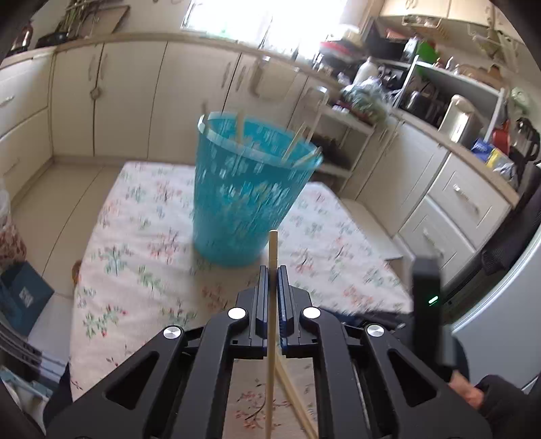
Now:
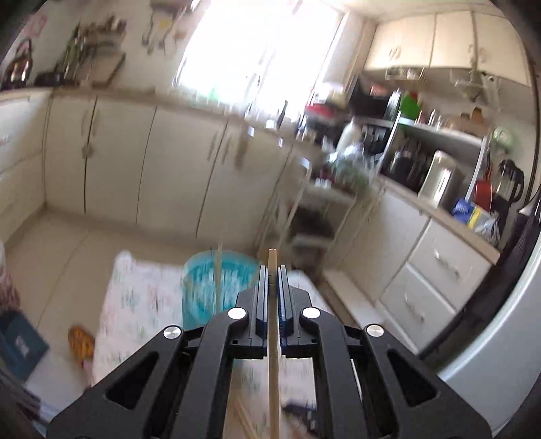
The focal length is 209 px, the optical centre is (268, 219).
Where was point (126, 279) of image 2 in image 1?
[134, 175]
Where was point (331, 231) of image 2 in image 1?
[349, 162]
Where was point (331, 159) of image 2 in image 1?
[348, 89]
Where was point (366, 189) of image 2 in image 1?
[384, 119]
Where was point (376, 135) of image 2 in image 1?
[393, 75]
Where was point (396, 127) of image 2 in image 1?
[413, 68]
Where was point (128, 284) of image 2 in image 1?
[136, 179]
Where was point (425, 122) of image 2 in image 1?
[443, 67]
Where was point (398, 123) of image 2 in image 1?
[415, 65]
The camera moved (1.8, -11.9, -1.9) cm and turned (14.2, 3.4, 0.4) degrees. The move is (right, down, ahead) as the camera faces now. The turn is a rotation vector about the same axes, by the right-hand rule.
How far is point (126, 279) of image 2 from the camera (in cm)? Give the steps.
Match in image 1: (134, 175)
Lens distortion: too large to triangulate
Depth by eye ≈ 33.1 cm
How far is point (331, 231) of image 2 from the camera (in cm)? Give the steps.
Match in image 1: (349, 162)
Lens distortion: too large to triangulate
Depth by eye ≈ 121.6 cm
